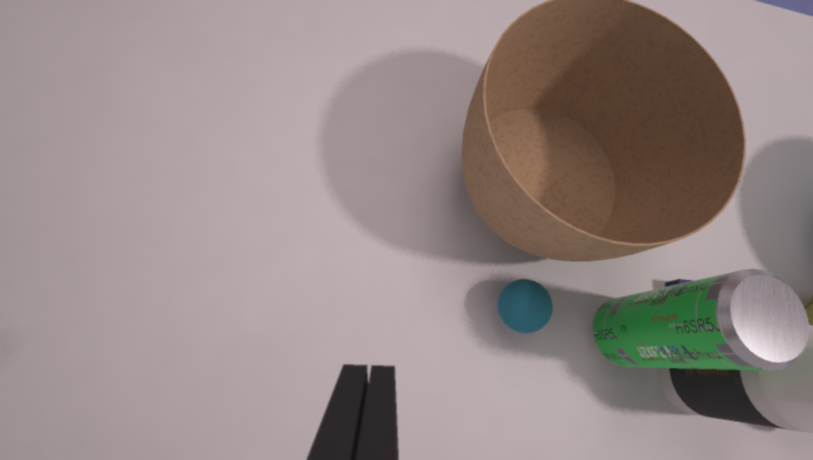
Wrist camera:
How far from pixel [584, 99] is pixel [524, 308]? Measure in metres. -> 0.192 m
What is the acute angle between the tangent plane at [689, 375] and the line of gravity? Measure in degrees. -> 0 degrees
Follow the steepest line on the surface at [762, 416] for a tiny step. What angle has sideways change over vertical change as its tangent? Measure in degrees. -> 0 degrees
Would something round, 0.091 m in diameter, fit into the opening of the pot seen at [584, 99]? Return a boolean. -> true
